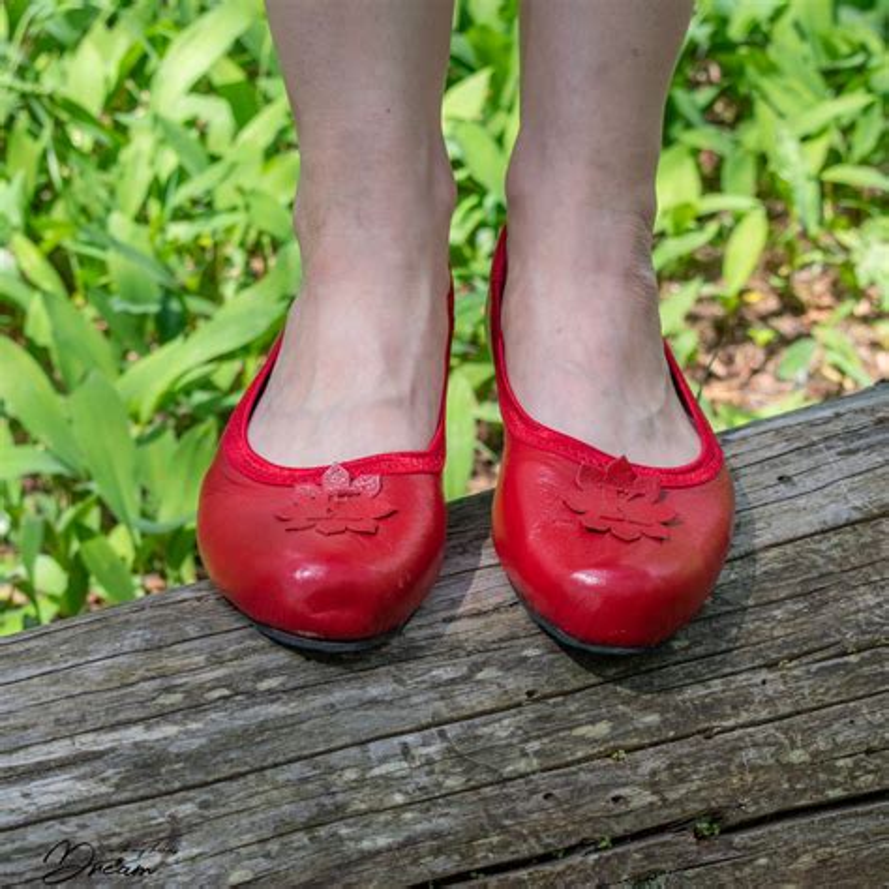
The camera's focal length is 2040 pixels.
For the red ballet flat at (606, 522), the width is 8.9 cm.
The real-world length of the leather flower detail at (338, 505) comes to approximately 4.2 cm.
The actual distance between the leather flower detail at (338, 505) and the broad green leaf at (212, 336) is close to 30.1 cm.
